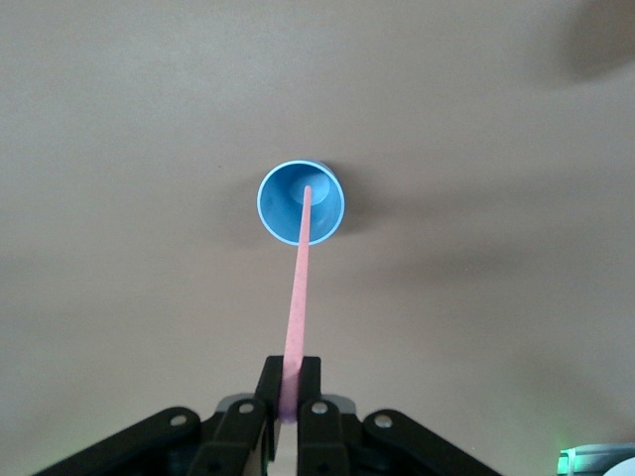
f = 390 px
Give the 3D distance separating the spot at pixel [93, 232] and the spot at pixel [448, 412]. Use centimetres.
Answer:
~53.6 cm
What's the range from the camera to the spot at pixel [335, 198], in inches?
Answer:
~14.9 in
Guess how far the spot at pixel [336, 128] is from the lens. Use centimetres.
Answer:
~42.7 cm
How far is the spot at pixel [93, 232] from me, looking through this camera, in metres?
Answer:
~0.478 m
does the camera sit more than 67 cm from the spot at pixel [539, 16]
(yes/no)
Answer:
No
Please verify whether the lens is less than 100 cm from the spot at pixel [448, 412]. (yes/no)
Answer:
Yes
